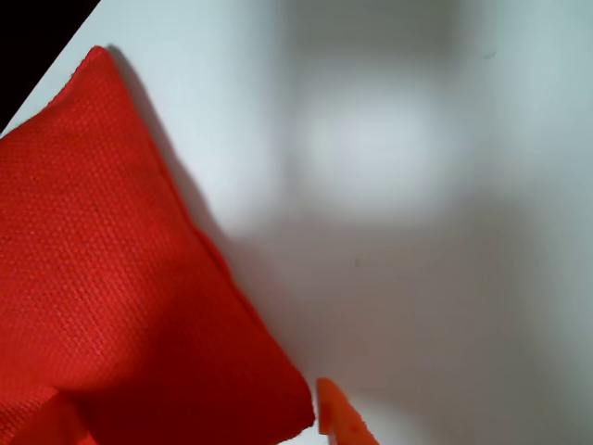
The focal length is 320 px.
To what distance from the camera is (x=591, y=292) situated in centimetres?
17.7

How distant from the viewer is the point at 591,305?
178mm
